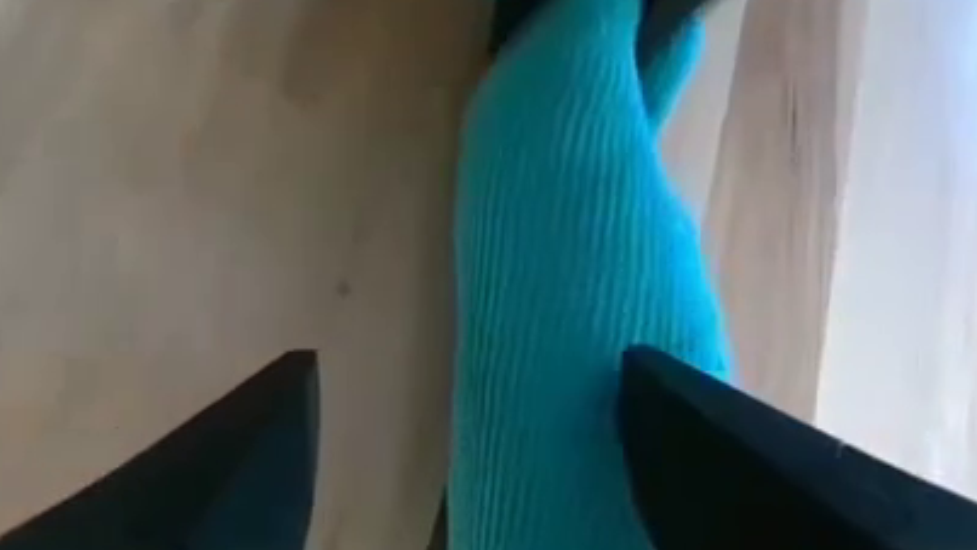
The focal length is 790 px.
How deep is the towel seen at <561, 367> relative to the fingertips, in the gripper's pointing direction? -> Approximately 0.005 metres
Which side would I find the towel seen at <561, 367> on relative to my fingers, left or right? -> Right
